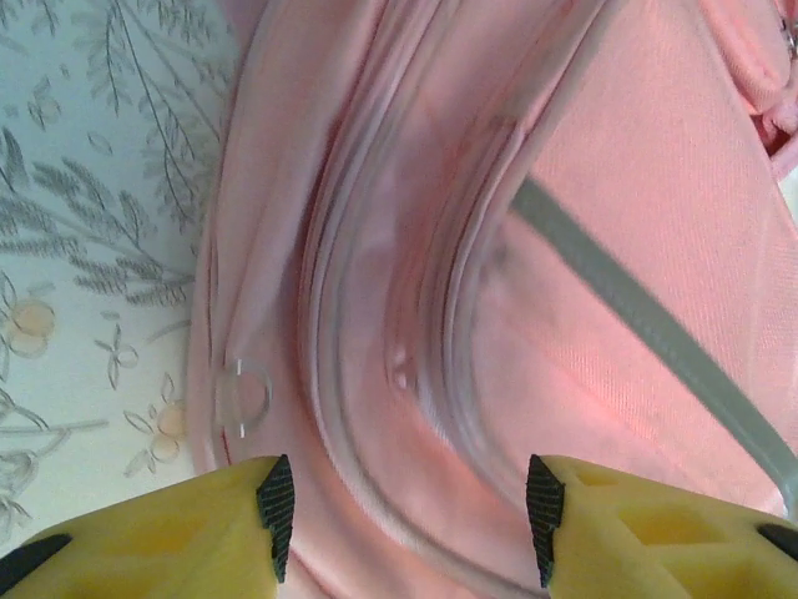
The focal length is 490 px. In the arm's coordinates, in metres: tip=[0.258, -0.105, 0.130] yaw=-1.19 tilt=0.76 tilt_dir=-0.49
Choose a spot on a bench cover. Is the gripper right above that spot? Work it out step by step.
Bench cover: at (87, 187)
Spot straight below the gripper: (266, 409)
Offset right in the picture: about -0.048 m
Offset up in the picture: about 0.075 m
Picture right, in the arm's axes = (cos(yaw), sin(yaw)) = (cos(-1.19), sin(-1.19)) = (0.372, -0.928)
Picture up, in the arm's axes = (-sin(yaw), cos(yaw)) = (0.928, 0.372)
Move = offset right * picture right + offset up * picture up = -0.048 * (0.372, -0.928) + 0.075 * (0.928, 0.372) = (0.052, 0.072) m
Target = tip + move = (0.258, -0.105) + (0.052, 0.072) = (0.310, -0.033) m
Length of the move = sqrt(0.052^2 + 0.072^2) = 0.089 m
Lined up (within 0.02 m)? 0.089 >= 0.02, so no
